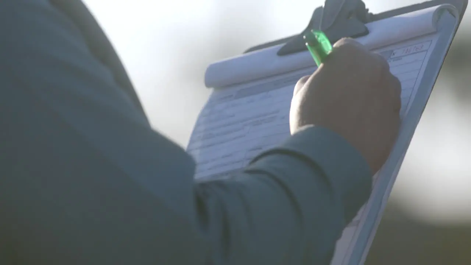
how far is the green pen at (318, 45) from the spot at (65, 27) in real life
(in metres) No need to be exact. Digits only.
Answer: 0.26
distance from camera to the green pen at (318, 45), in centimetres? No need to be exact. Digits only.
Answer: 85
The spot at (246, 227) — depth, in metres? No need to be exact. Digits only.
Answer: 0.68
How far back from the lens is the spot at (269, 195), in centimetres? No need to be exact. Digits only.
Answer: 70
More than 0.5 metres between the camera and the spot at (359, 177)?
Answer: Yes.
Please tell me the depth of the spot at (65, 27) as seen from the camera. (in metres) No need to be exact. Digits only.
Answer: 0.67
